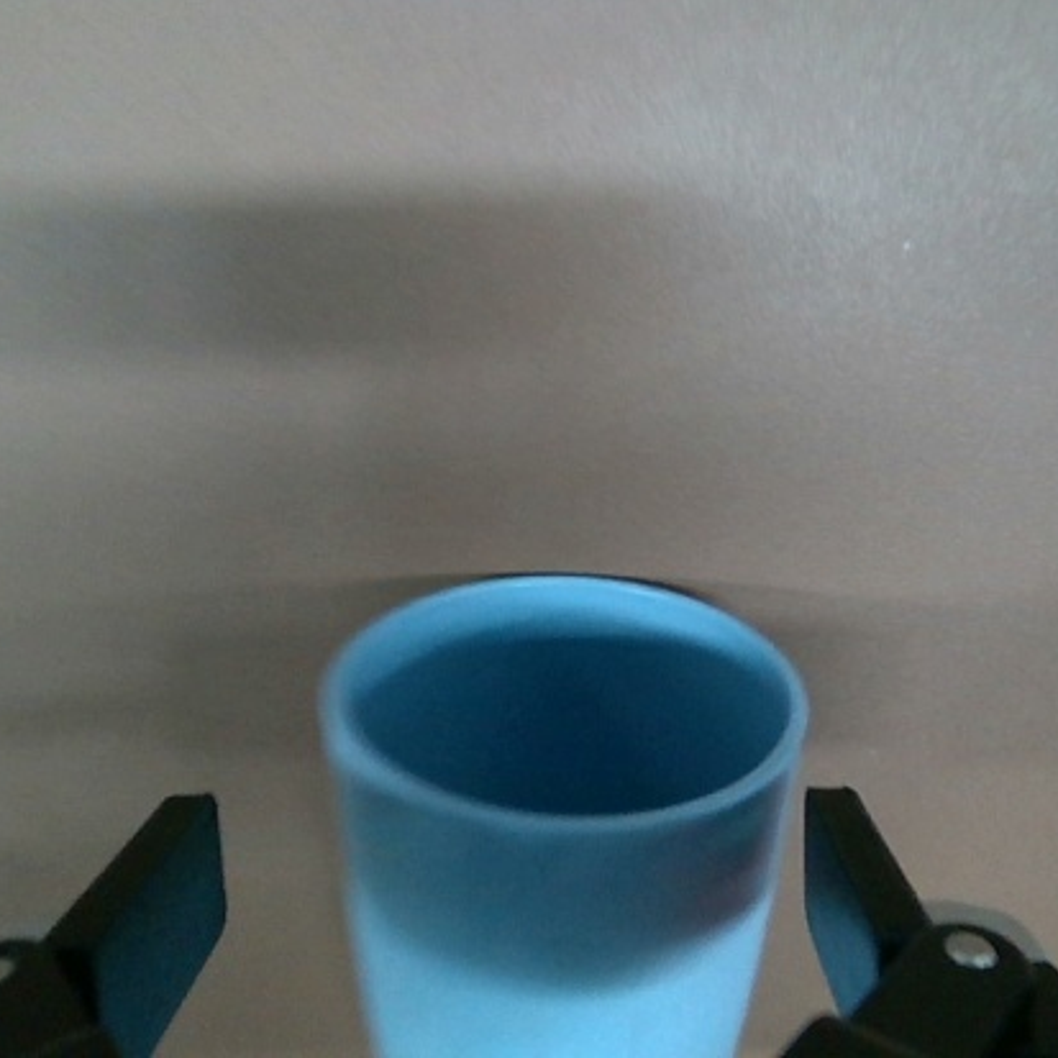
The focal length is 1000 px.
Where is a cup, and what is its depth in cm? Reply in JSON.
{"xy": [564, 751], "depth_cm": 19.2}
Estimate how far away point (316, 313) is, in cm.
17.5
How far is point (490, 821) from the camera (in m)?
0.137
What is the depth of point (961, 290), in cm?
17.4
